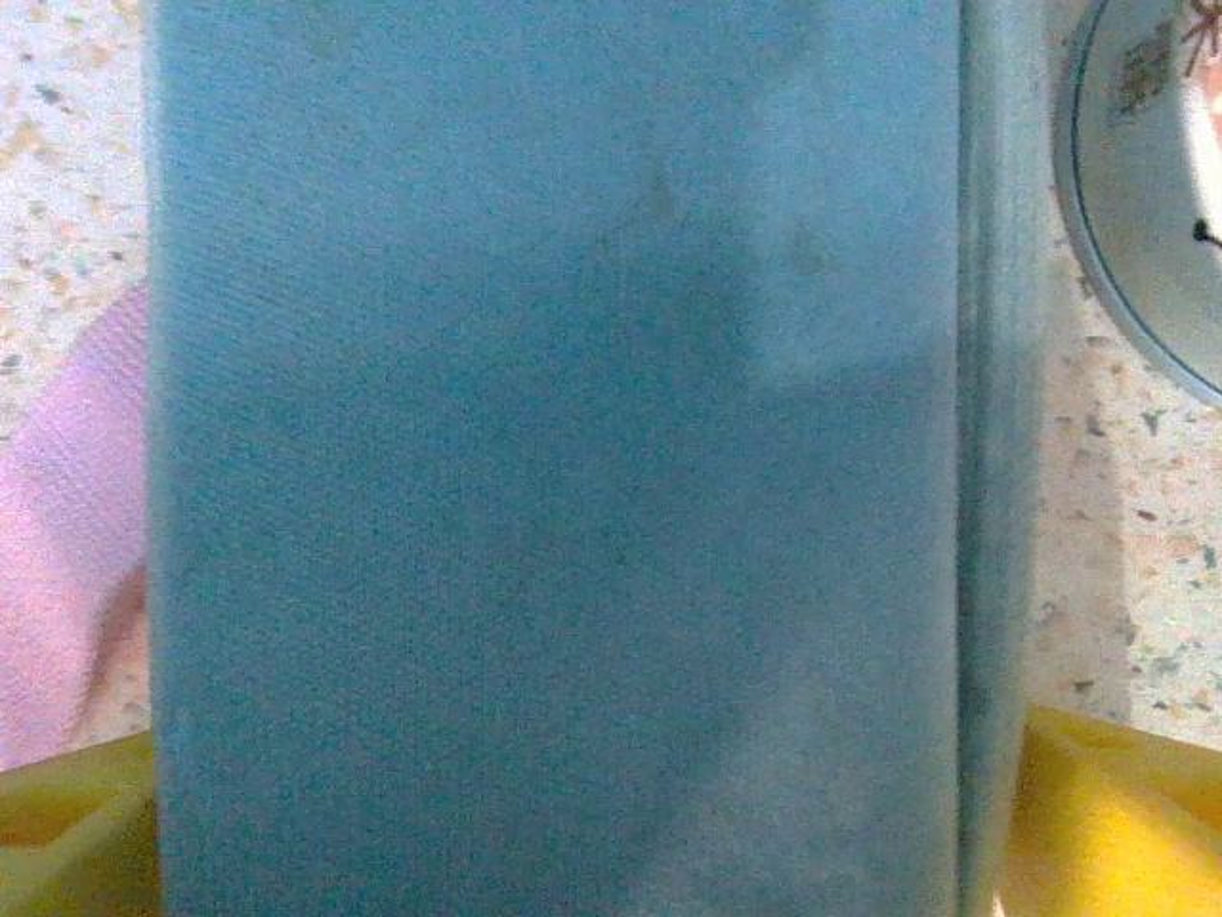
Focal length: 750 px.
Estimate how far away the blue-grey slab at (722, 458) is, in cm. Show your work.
True size ≈ 8.5 cm
Edges: (149, 458), (1035, 458)
Size in pixels = 1035 - 149 = 886 px
Depth = focal length × true size / size in pixels = 750 × 8.5 / 886 = 7.2 cm
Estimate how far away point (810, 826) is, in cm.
7.1
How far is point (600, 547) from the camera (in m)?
0.067
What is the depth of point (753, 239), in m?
0.067
